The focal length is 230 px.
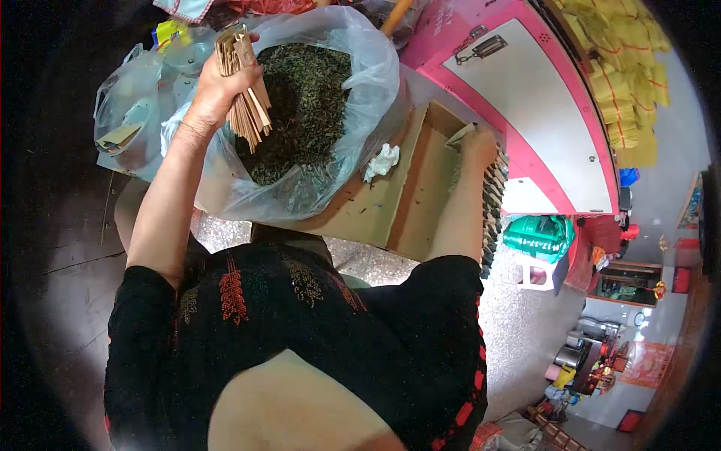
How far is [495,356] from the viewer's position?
5.122 feet

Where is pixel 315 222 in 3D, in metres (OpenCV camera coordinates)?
(-0.096, -0.001, 0.426)

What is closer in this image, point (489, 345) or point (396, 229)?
point (396, 229)

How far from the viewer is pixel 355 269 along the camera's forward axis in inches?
40.79

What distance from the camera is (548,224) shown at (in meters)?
1.239

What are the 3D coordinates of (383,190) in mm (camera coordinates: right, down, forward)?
(34, -67, 469)

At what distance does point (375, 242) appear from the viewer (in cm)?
46.4

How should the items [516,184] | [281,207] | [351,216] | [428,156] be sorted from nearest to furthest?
[281,207] < [351,216] < [428,156] < [516,184]

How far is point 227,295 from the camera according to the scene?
18.9 cm

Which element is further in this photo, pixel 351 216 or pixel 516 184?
pixel 516 184

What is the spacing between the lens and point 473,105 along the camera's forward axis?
1.864ft

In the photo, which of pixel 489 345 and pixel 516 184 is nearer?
pixel 516 184

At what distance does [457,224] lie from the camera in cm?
34.5

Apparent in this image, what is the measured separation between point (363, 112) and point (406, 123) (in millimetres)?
148

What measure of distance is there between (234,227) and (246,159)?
2.086 feet

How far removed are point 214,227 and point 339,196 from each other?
0.672m

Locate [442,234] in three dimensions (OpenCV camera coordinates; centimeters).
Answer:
(11.8, 1.9, 34.6)

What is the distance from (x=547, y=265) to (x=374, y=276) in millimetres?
1387

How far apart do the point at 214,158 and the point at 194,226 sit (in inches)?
25.63

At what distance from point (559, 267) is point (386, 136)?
1701mm

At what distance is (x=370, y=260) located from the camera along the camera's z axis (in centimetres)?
106.5

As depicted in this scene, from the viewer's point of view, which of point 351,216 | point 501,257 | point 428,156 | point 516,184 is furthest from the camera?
point 501,257

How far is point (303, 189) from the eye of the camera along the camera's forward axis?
0.355 meters
